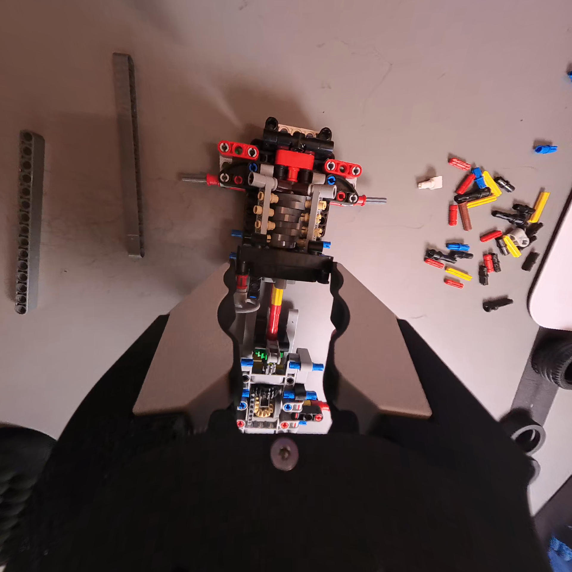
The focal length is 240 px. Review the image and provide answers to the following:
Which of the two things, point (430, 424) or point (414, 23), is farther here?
point (414, 23)

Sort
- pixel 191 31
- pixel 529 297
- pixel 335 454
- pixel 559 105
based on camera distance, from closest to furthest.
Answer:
1. pixel 335 454
2. pixel 191 31
3. pixel 559 105
4. pixel 529 297

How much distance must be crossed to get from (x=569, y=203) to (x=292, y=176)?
234 mm

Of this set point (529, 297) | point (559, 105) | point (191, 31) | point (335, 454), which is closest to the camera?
point (335, 454)

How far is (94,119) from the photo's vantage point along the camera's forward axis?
0.497 feet

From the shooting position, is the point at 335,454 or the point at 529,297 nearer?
the point at 335,454

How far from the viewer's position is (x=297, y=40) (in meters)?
0.151

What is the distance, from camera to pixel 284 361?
17.3 cm

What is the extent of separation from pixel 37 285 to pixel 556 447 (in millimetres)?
521

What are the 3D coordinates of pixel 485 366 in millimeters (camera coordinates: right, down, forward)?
(191, 77, 230)

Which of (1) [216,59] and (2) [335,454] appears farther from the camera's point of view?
(1) [216,59]

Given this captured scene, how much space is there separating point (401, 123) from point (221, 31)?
5.09 inches

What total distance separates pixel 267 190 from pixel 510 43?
0.648 feet

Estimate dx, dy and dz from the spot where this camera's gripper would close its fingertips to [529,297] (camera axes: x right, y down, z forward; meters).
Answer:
(0.217, 0.025, 0.062)

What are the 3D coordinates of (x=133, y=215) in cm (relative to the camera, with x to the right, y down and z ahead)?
(-10.3, -4.8, 16.3)

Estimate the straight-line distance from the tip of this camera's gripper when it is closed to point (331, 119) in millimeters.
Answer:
105

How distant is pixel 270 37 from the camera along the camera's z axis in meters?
0.149

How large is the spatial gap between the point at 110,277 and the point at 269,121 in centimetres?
15.4

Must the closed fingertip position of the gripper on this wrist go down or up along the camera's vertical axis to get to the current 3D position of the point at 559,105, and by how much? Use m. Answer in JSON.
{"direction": "up", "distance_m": 0.117}

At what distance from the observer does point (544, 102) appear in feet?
0.569

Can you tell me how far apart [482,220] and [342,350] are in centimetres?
19.4

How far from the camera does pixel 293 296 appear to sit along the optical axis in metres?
0.195

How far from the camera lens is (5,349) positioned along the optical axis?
18.2cm

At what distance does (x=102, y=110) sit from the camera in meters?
0.151

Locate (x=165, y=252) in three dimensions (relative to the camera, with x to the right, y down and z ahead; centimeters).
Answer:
(-8.8, -2.4, 17.6)

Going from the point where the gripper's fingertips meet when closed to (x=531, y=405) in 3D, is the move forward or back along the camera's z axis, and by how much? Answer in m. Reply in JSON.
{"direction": "forward", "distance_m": 0.096}

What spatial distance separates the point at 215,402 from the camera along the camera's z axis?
0.221 feet
